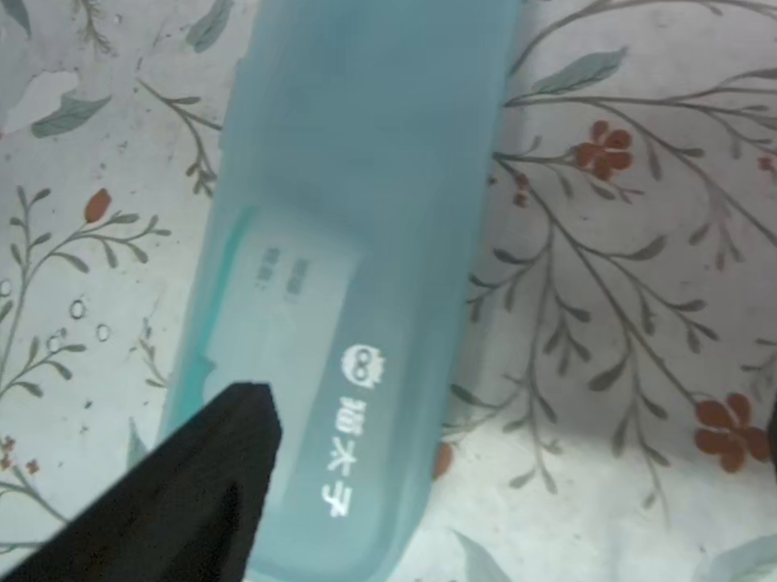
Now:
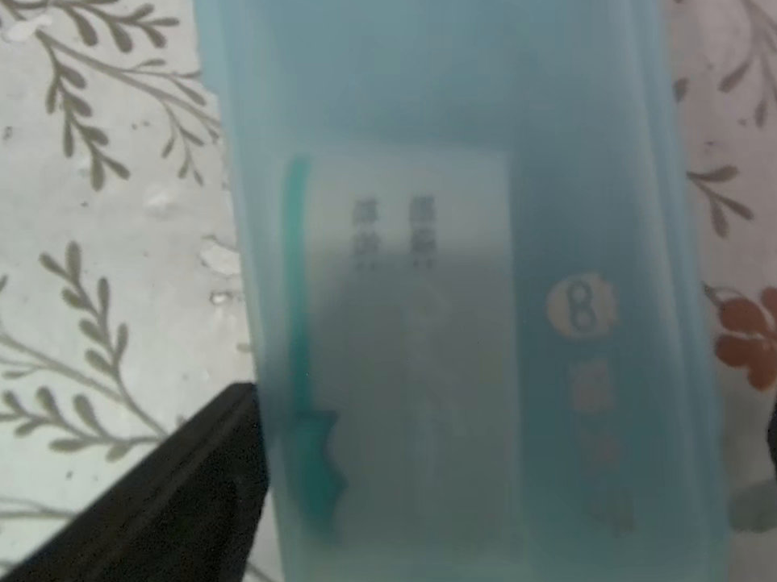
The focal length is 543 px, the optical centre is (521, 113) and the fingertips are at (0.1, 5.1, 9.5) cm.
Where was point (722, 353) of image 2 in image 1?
[700, 443]
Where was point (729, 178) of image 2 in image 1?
[699, 309]
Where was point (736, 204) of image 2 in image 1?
[705, 328]
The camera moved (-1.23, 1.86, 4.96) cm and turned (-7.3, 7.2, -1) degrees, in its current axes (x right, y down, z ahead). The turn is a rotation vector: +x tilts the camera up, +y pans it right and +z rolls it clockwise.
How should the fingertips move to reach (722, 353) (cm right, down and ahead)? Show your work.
Match in image 1: (700, 443)
Lens distortion: small
Corrected for the turn = (700, 443) rotated by (7.3, -7.2, 1) degrees = (614, 349)
Disparity in x = 614 - 722 = -108 px
Pixels from centre = 614 - 521 = 93 px
Depth = (focal length * move right - pixels from centre * move ahead) / disparity = (543 * (-1.23) - 93 * 4.96) / (-108) = (-667.89 - 461.28) / (-108) = -1129.17 / (-108) = 10.5 cm
Right of the camera ~ 3.9 cm
Down from the camera ~ 4.3 cm
Offset = (right, down, depth) - fingertips = (3.9, 4.3, 10.5) - (0.1, 5.1, 9.5) = (3.8, -0.8, 1.0) cm
Between the fingers? maybe
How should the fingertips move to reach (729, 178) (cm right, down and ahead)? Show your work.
Match in image 1: (699, 309)
Lens distortion: small
Corrected for the turn = (699, 309) rotated by (7.3, -7.2, 1) degrees = (618, 231)
Disparity in x = 618 - 729 = -111 px
Pixels from centre = 618 - 521 = 97 px
Depth = (focal length * move right - pixels from centre * move ahead) / disparity = (543 * (-1.23) - 97 * 4.96) / (-111) = (-667.89 - 481.12) / (-111) = -1149.01 / (-111) = 10.4 cm
Right of the camera = (x - centre x) * depth / focal length = (729 - 521) * 10.4 / 543 = 4.0 cm
Down from the camera = (y - centre y) * depth / focal length = (178 - 113) * 10.4 / 543 = 1.2 cm
Offset = (right, down, depth) - fingertips = (4.0, 1.2, 10.4) - (0.1, 5.1, 9.5) = (3.9, -3.9, 0.9) cm
Between the fingers? no
